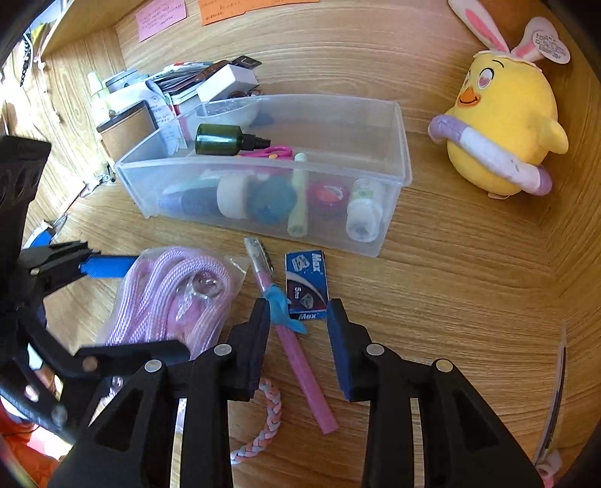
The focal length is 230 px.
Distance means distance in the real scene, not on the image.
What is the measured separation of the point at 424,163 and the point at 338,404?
274 mm

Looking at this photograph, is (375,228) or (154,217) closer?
(375,228)

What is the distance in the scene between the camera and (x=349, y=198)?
0.129m

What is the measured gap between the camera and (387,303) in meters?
0.143

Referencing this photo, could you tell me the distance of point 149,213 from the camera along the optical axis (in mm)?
227

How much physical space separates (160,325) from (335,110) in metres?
0.257

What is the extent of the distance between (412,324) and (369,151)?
203 mm

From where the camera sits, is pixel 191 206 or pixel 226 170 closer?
pixel 226 170

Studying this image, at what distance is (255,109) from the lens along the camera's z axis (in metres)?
0.249

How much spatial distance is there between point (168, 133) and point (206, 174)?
0.143 metres

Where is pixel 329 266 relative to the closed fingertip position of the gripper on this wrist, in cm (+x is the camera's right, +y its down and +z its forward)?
(2.3, -2.4, 3.7)

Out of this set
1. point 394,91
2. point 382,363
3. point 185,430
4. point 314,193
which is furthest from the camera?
point 394,91

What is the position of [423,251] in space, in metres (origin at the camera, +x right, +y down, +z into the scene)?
(0.101, 0.002, 0.165)

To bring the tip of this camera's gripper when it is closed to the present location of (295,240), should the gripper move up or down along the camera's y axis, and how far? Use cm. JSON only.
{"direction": "up", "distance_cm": 4.3}

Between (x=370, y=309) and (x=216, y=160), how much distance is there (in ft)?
0.455

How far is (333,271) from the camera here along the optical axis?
0.163 meters

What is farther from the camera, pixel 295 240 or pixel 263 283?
pixel 295 240

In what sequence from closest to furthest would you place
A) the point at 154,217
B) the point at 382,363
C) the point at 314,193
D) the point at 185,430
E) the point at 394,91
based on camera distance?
the point at 185,430 → the point at 382,363 → the point at 314,193 → the point at 154,217 → the point at 394,91

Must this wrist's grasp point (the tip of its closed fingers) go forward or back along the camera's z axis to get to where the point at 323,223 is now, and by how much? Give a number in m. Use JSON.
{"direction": "forward", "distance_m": 0.026}

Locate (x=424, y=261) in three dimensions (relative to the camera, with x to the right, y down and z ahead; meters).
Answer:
(0.098, 0.010, 0.158)

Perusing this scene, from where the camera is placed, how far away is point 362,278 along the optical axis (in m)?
0.157

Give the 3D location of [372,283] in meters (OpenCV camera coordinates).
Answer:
(0.053, 0.024, 0.153)

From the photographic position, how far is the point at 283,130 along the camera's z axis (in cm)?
26.5

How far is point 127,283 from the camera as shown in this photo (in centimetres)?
11.8

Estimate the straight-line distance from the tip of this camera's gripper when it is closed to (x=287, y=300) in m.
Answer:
0.019

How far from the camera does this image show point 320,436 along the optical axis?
0.095 metres

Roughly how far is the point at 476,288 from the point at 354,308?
10.2 centimetres
